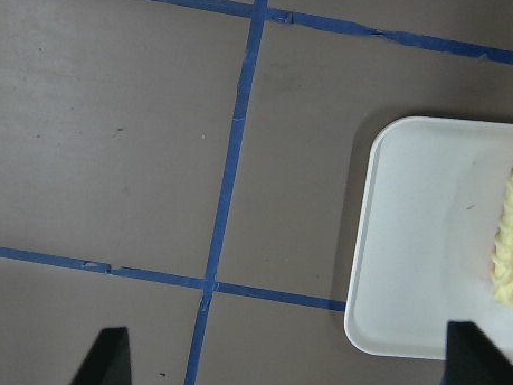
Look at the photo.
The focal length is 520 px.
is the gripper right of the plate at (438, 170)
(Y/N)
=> N
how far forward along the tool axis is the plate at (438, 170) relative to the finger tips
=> Around 0.267 metres forward.
